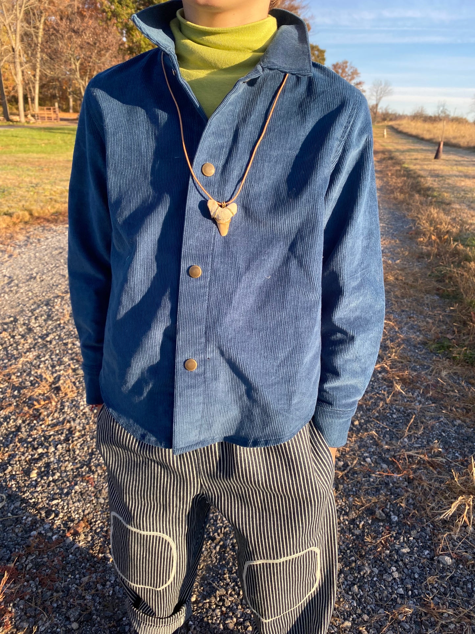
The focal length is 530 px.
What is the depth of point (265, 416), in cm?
69.2
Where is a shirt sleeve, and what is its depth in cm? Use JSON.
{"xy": [349, 283], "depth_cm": 69.2}
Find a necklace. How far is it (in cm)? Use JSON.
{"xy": [213, 205], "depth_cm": 63.1}
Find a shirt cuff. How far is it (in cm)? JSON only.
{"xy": [333, 424], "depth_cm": 75.6}
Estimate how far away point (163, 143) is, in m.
0.67
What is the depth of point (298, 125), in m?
0.65
